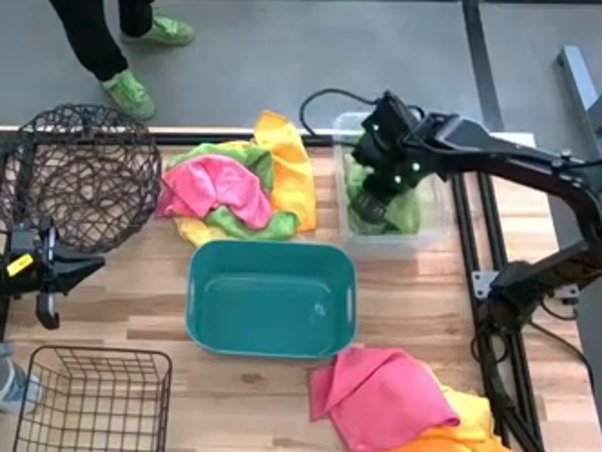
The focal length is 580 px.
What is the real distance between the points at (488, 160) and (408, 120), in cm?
13.3
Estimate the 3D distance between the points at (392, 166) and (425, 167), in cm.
6.5
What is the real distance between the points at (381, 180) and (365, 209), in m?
0.062
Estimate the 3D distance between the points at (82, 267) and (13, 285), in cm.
10.3
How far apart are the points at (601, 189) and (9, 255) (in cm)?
79.5
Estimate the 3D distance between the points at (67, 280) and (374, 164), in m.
0.516
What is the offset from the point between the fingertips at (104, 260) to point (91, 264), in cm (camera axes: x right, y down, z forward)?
-1.7, 0.5, -1.3
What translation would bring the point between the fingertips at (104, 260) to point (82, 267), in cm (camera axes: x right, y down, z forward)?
-2.9, 1.0, -1.8
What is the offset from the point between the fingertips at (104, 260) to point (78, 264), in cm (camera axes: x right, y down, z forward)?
-3.5, 0.5, -1.5
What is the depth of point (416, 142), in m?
0.829
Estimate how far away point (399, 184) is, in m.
0.925
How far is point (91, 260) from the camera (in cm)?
88.2
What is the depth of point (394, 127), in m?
0.852
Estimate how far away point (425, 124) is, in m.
0.836
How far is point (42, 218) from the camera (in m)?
0.906
